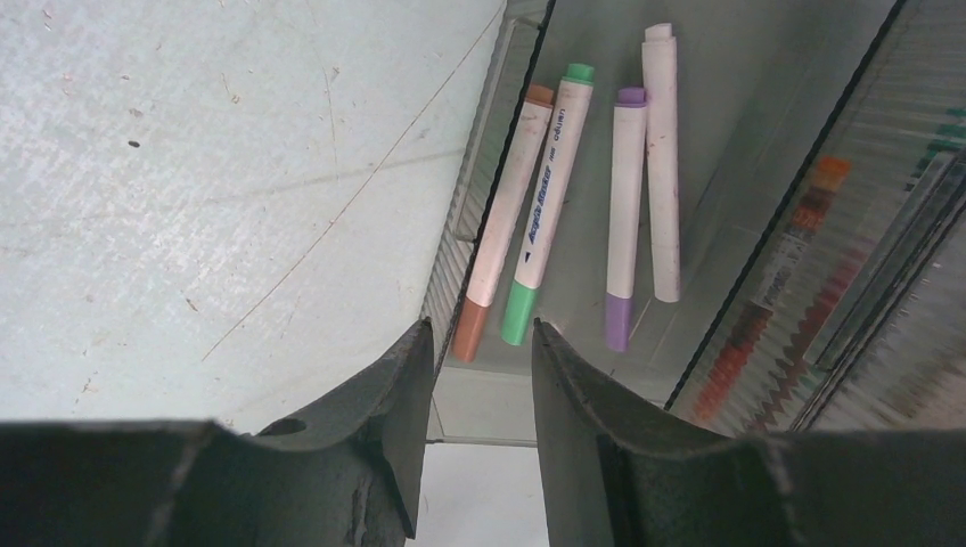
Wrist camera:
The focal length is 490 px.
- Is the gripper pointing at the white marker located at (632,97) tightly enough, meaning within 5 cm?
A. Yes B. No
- B. No
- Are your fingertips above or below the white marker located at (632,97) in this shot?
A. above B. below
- B. below
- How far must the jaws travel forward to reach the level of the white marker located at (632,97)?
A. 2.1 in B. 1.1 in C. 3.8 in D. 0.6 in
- C. 3.8 in
